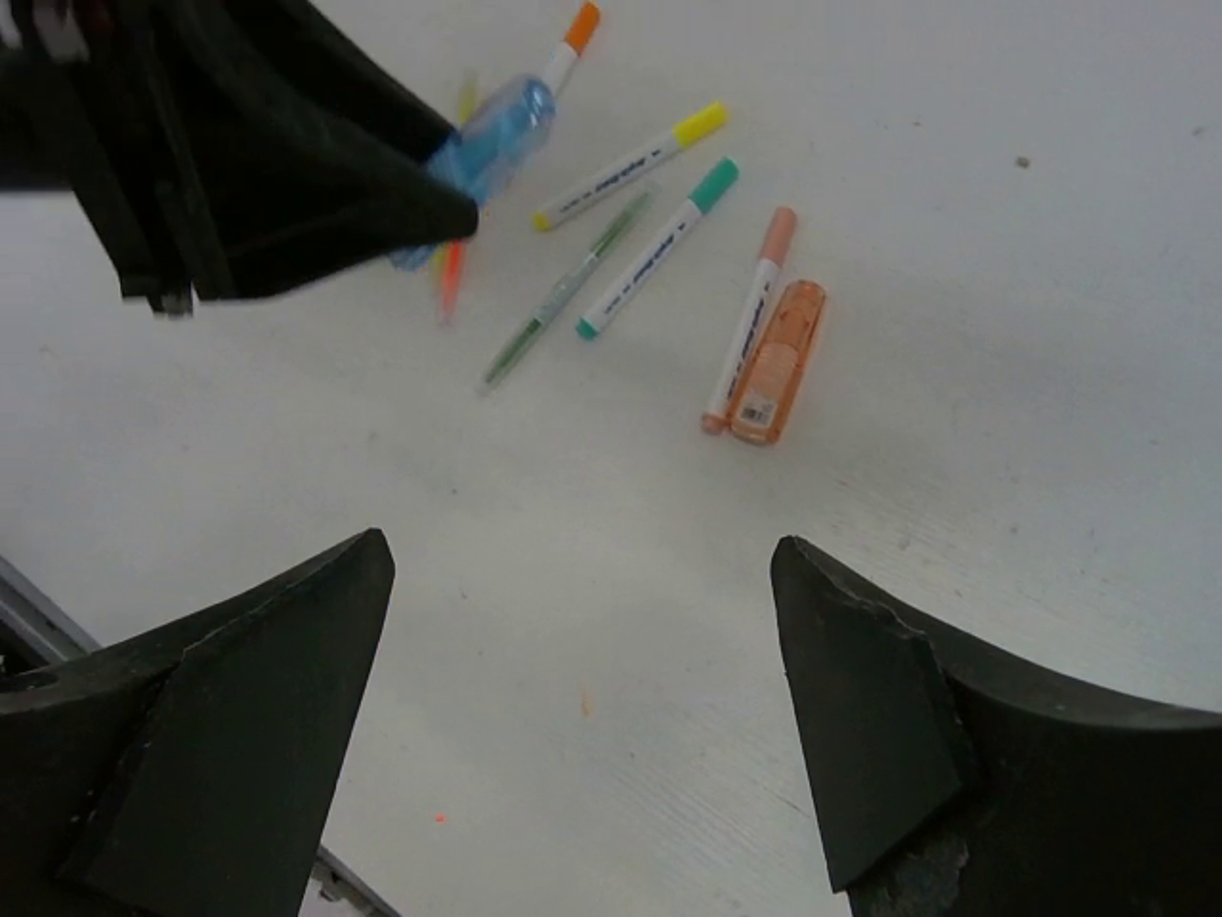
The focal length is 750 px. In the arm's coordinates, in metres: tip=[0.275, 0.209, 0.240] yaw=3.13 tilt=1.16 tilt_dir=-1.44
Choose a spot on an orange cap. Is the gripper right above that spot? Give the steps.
Orange cap: at (783, 224)
Where the gripper would land: (740, 617)
Error right in the image ≈ 0.032 m
Error up in the image ≈ 0.199 m
Image right, in the arm's axes = (cos(yaw), sin(yaw)) = (cos(3.13), sin(3.13)) = (-1.000, 0.012)
Image up, in the arm's axes = (-sin(yaw), cos(yaw)) = (-0.012, -1.000)
Move = error right × image right + error up × image up = 0.032 × (-1.000, 0.012) + 0.199 × (-0.012, -1.000) = (-0.034, -0.199) m
New position = tip + move = (0.275, 0.209) + (-0.034, -0.199) = (0.241, 0.010) m
Length of the move = √((-0.034)² + (-0.199)²) = 0.202 m
Lined up (within 0.02 m)? 0.202 ≥ 0.02, so no
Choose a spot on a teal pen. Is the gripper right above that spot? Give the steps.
Teal pen: at (566, 287)
Where the gripper would land: (740, 617)
Error right in the image ≈ -0.089 m
Error up in the image ≈ 0.181 m
Image right, in the arm's axes = (cos(yaw), sin(yaw)) = (cos(3.13), sin(3.13)) = (-1.000, 0.012)
Image up, in the arm's axes = (-sin(yaw), cos(yaw)) = (-0.012, -1.000)
Move = error right × image right + error up × image up = -0.089 × (-1.000, 0.012) + 0.181 × (-0.012, -1.000) = (0.087, -0.182) m
New position = tip + move = (0.275, 0.209) + (0.087, -0.182) = (0.362, 0.027) m
Length of the move = √(0.087² + (-0.182)²) = 0.202 m
Lined up (within 0.02 m)? 0.202 ≥ 0.02, so no
